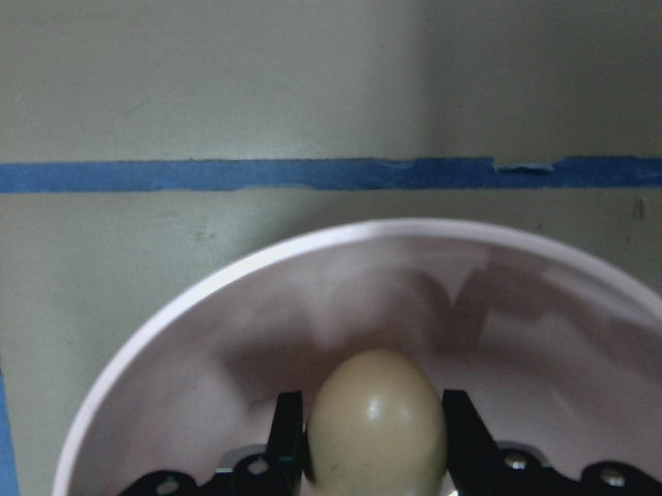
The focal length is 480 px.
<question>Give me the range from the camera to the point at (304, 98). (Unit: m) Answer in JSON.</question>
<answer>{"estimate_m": 0.150}</answer>
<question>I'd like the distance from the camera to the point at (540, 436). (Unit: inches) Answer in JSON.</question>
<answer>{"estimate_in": 6.0}</answer>
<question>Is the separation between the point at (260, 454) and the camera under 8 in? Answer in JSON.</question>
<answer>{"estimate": true}</answer>
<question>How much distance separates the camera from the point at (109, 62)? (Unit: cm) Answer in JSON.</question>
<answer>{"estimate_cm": 15.0}</answer>
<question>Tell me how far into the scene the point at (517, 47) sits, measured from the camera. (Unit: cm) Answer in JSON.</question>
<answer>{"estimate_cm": 14.6}</answer>
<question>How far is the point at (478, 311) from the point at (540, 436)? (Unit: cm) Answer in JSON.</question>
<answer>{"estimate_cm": 4.5}</answer>
